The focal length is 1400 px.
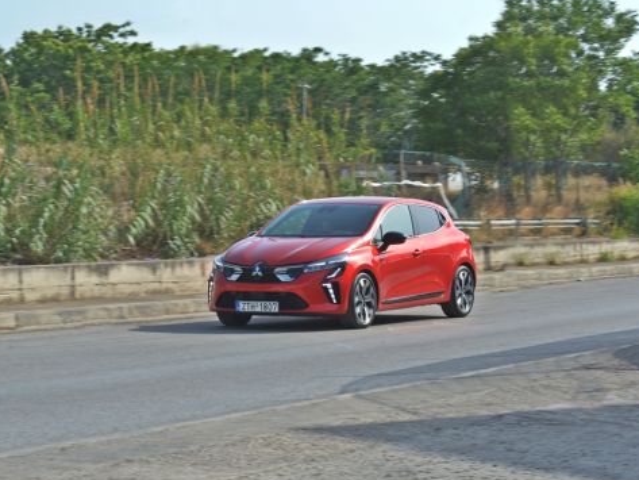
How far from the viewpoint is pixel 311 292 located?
52.2 feet

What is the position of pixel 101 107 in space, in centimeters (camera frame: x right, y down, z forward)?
(-410, -250, 2633)

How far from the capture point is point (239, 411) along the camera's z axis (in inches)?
380

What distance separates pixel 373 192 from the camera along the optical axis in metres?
27.9

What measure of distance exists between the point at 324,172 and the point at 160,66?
1786 inches

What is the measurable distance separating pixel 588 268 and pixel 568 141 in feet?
74.5

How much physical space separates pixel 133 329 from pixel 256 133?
9.92 meters

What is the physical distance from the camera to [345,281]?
16.1 meters

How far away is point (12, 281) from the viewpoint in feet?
59.4

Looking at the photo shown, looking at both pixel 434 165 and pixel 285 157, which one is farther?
pixel 434 165

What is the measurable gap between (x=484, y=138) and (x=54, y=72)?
30133 millimetres

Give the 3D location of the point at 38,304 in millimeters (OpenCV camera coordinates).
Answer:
(-3687, 851, 18280)

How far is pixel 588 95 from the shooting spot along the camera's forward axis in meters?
53.1

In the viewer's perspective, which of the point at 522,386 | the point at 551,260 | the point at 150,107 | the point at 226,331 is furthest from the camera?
the point at 551,260

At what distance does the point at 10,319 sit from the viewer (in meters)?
16.6

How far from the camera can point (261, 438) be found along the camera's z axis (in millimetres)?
7938

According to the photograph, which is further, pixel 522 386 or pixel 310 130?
pixel 310 130

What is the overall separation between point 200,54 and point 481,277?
4888 cm

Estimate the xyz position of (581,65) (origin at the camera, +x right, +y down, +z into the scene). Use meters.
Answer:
(9.91, -6.59, 53.25)

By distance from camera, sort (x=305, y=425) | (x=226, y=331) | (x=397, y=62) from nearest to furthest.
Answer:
(x=305, y=425) → (x=226, y=331) → (x=397, y=62)

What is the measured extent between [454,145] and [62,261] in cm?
3345

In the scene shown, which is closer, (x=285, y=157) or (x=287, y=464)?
(x=287, y=464)

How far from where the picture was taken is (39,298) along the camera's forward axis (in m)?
18.5
